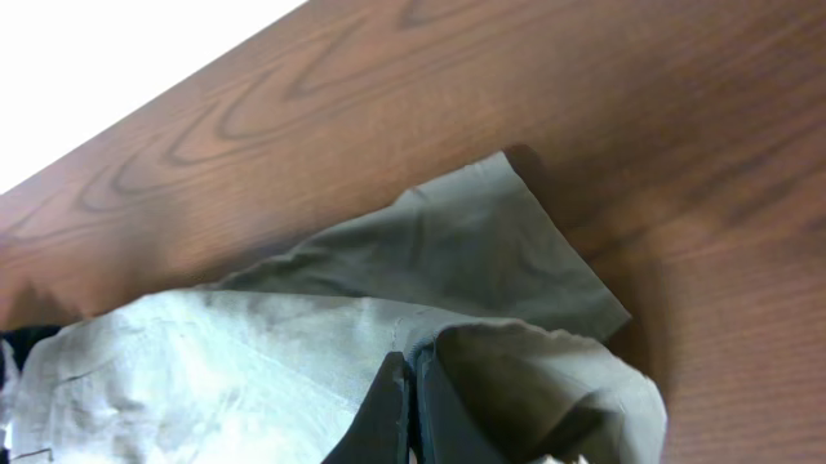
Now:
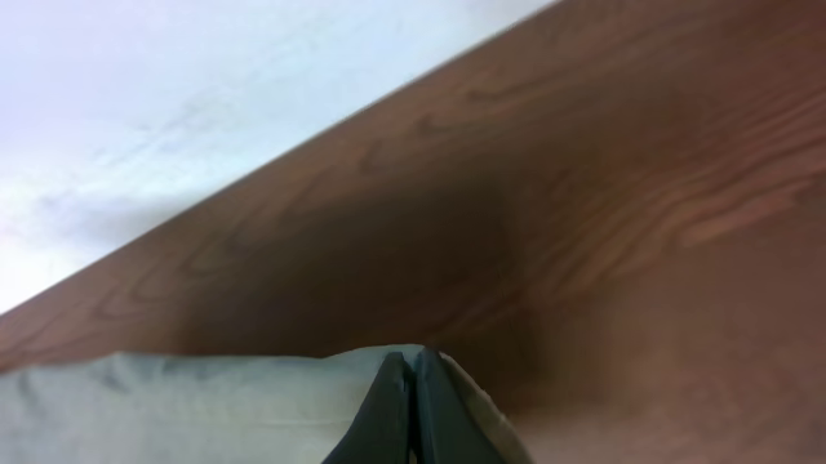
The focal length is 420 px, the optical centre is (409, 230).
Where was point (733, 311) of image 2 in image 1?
out of view
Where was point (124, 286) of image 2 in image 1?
[106, 172]
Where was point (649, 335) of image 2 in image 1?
out of view
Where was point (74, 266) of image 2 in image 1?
[59, 143]
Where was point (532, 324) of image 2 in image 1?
[659, 289]
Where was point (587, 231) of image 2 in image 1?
[804, 133]
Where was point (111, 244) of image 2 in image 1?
[95, 119]
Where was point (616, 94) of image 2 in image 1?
out of view
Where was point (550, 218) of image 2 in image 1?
[723, 106]
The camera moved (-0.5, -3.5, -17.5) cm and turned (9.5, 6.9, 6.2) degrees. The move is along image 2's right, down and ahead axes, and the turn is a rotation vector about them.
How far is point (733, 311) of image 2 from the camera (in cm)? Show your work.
In image 1: out of view, so can't triangulate
Depth by eye ≈ 35.8 cm
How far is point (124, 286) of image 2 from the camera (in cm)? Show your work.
In image 1: (106, 172)
Lens distortion: small
With the camera's turn undone = (106, 172) rotated by (-9.5, -6.9, -6.2) degrees = (21, 279)
Disparity in x = 21 − 124 = -103 px
Pixels from centre = 21 − 409 = -388 px
Depth = (focal length × move right − pixels from centre × move ahead) ÷ disparity = (420 × (-0.5) − (-388) × (-17.5)) ÷ (-103) = (-210 − 6790) ÷ (-103) = -7000 ÷ (-103) = 68.0 cm
